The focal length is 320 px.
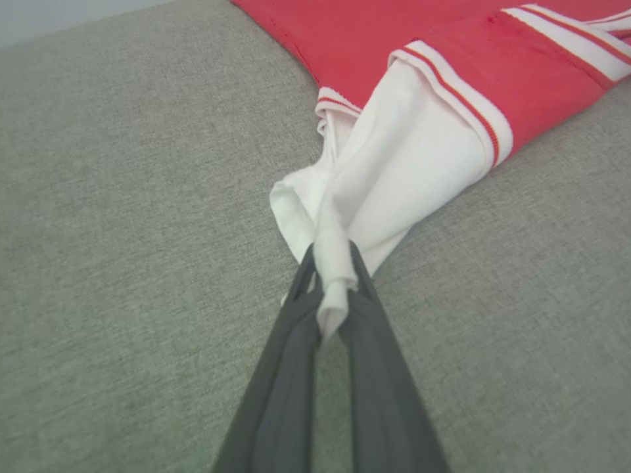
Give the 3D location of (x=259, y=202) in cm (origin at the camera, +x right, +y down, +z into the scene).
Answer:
(-2.4, -1.5, 14.5)

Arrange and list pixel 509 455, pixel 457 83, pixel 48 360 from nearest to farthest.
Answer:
pixel 509 455 < pixel 48 360 < pixel 457 83

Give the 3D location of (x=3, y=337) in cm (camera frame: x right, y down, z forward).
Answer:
(-11.6, 3.8, 12.5)

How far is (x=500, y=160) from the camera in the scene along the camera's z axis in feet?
0.473

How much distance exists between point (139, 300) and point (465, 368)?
0.403 ft

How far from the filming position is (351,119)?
6.26 inches

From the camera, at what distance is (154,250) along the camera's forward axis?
13.7 centimetres

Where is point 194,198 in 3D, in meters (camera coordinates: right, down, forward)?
(-0.054, -0.017, 0.149)

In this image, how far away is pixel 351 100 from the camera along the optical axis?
0.166 metres

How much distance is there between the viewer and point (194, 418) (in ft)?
0.355

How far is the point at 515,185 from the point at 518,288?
0.169 feet

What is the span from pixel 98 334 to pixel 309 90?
0.153 meters

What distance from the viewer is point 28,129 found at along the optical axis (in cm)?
18.6

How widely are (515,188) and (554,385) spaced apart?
0.084m

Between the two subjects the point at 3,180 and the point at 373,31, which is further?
the point at 373,31

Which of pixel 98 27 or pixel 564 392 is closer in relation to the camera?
pixel 564 392

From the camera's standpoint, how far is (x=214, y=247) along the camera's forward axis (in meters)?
0.136

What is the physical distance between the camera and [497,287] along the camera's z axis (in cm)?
12.2

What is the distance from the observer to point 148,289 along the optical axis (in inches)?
5.11

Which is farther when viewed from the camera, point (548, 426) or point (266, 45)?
point (266, 45)

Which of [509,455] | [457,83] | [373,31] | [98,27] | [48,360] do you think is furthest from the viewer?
[98,27]

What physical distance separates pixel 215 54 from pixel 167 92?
4.5 cm
